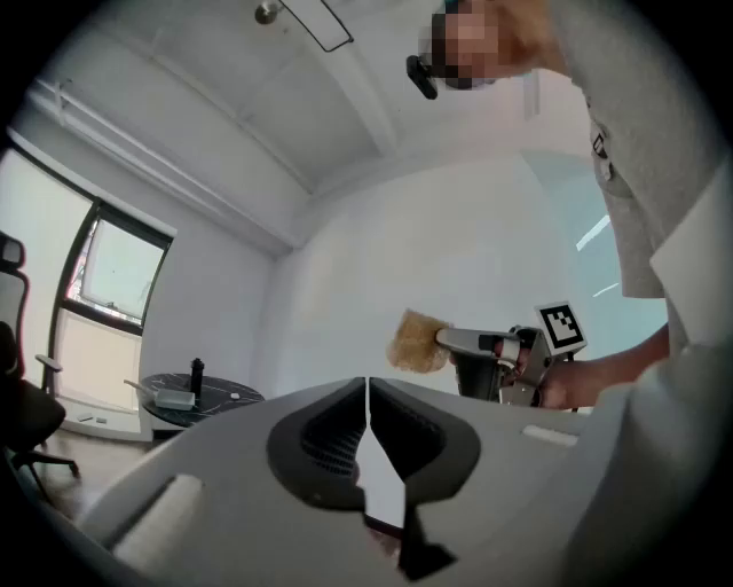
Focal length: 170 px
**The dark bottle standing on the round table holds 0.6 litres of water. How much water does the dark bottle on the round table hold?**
It holds 0.6 litres of water.

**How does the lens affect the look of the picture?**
It curves straight lines and leaves the corners dark, like a fisheye view.

**What distance separates the scrubber at (415,343) from pixel (330,235)? Use m. Return JSON.**
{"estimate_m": 1.47}

**Distance to pixel (330,235) exceeds distance to pixel (356,256) by how much? Use m. Return JSON.**
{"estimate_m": 0.26}

**Need depth of the scrubber at (415,343) from the camera. Use m. Return JSON.**
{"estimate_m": 0.23}

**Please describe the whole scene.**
A room with pale walls is seen through a wide fisheye lens, with dark gripper jaws in the foreground. On the right, a person in a grey top holds a device with a square black-and-white marker, and a tan, sponge-like piece is at its tip. On the left are a window, an office chair and a round dark table with a few things on it.

**Guess how far pixel (323,328) is from the lens. Use m. Return JSON.**
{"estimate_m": 1.17}

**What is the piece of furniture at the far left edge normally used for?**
Sitting on

